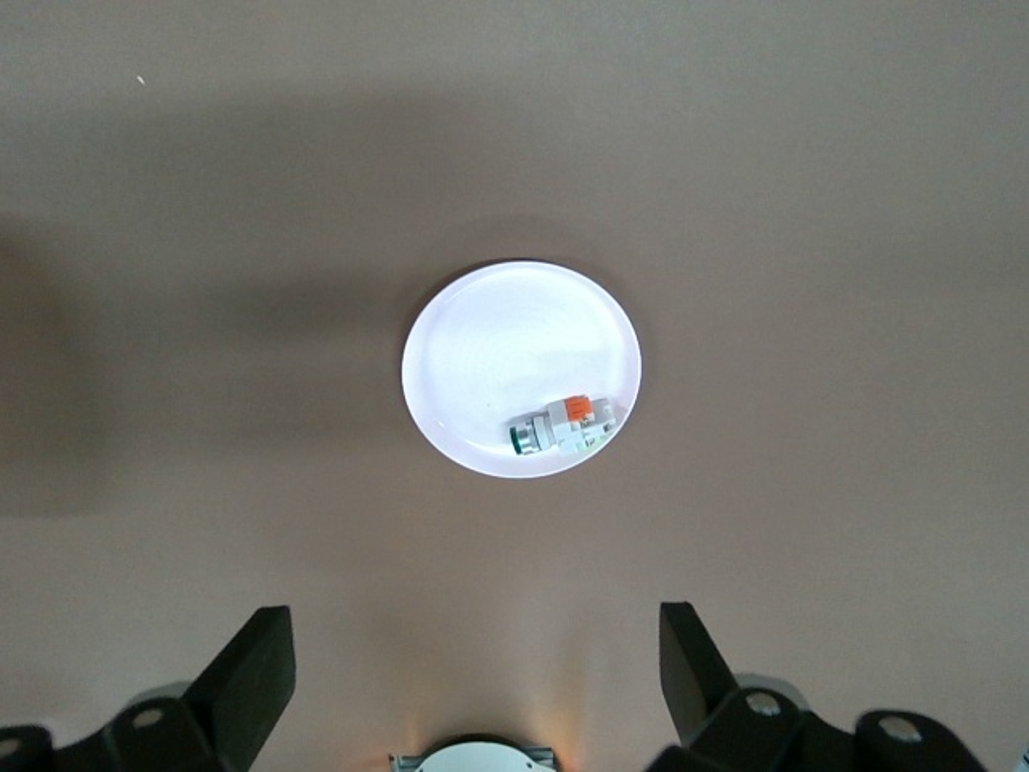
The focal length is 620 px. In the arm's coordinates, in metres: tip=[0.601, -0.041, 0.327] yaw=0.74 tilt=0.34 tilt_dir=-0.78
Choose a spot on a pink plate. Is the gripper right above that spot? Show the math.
Pink plate: pixel (521, 348)
Going straight down, the gripper lands at: (490, 276)
Gap right in the image: about 0.022 m
Gap up in the image: about -0.058 m
Image right, in the arm's axes = (cos(yaw), sin(yaw)) = (cos(0.74), sin(0.74)) = (0.738, 0.674)
Image up, in the arm's axes = (-sin(yaw), cos(yaw)) = (-0.674, 0.738)
Move = gap right * image right + gap up * image up = 0.022 * (0.738, 0.674) + (-0.058) * (-0.674, 0.738) = (0.055, -0.028) m
Goal = tip + move = (0.601, -0.041) + (0.055, -0.028) = (0.656, -0.069) m
Length of the move = sqrt(0.055^2 + (-0.028)^2) = 0.062 m
Lined up (within 0.02 m)? 0.062 >= 0.02, so no
